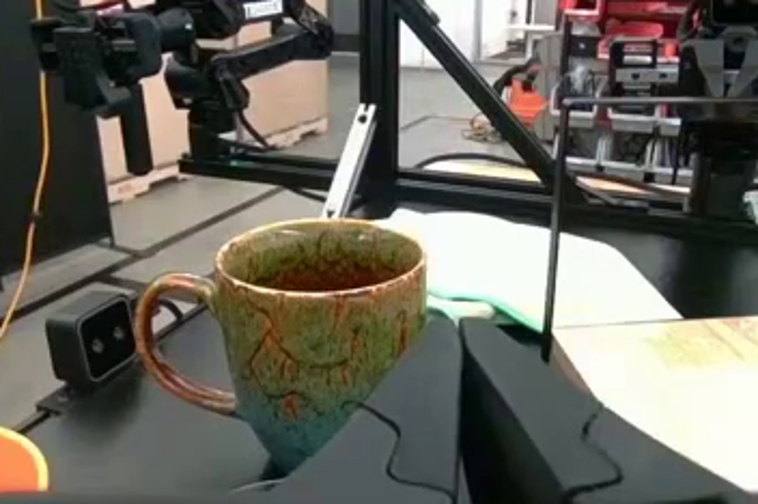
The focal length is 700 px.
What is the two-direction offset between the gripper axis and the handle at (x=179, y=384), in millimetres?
left 116 and down 143
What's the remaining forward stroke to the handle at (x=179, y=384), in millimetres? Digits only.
206
